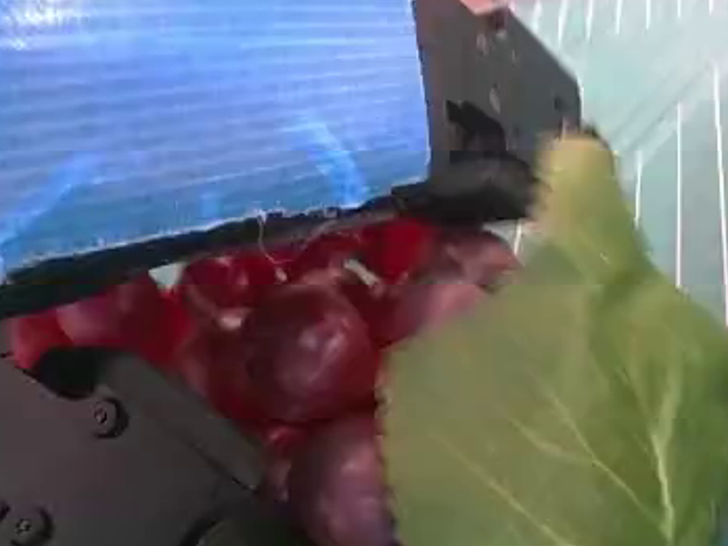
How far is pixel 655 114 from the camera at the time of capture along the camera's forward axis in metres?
0.222

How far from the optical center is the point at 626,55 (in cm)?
25.4

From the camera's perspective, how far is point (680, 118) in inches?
8.46

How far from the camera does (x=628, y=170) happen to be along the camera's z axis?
0.206 m
